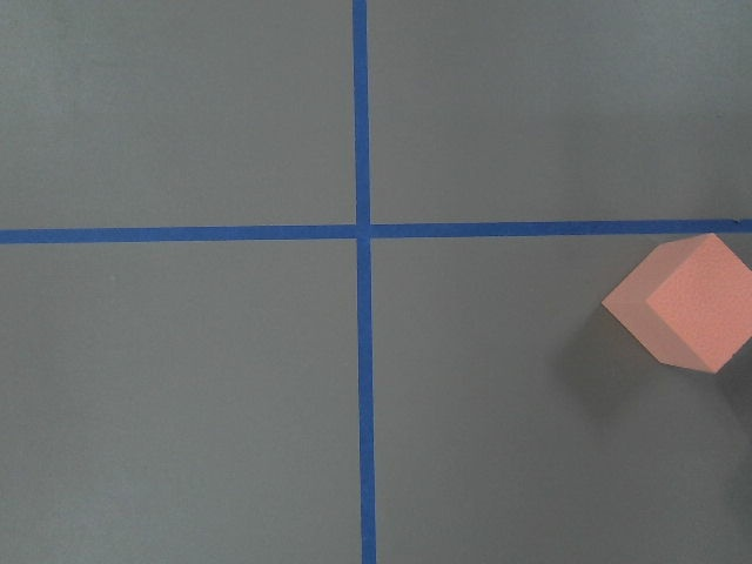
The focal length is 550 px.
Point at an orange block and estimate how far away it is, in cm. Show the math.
Location: (684, 302)
Opposite edges: (646, 350), (738, 257)
Size in pixels = √((738 − 646)² + (350 − 257)²) = 131 px
Physical size ≈ 8.3 cm
Distance = focal length × physical size / size in pixels = 550 × 8.3 / 131 = 34.8 cm
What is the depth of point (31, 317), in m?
0.38
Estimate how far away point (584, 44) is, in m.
0.39
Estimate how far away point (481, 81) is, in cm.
38.8
